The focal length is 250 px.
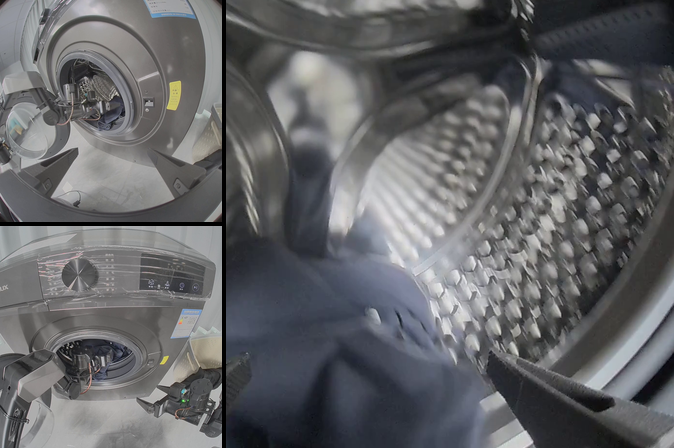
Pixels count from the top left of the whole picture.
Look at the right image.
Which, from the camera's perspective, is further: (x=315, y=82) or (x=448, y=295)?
(x=448, y=295)

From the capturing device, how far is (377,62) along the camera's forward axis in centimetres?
18.3

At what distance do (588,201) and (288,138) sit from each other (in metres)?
0.281

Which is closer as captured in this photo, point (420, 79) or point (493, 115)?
point (420, 79)

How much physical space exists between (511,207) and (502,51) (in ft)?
0.565

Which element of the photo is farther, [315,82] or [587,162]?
[587,162]

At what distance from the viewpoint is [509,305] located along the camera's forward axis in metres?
0.268

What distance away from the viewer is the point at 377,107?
0.199 m

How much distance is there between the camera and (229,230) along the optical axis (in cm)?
17.8

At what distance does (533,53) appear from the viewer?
0.860 ft

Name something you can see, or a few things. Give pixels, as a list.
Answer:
- dark blue garment [335, 402]

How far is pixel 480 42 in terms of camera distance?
0.748 ft

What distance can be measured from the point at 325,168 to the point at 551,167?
0.235 meters

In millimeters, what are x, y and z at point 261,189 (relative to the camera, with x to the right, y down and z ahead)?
(-157, -32, 173)

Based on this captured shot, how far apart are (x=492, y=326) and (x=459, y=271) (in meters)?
0.082

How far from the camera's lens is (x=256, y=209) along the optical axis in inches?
7.01

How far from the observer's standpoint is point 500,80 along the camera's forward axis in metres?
0.261

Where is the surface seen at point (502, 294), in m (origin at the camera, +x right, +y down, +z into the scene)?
(0.059, 0.076, 0.279)
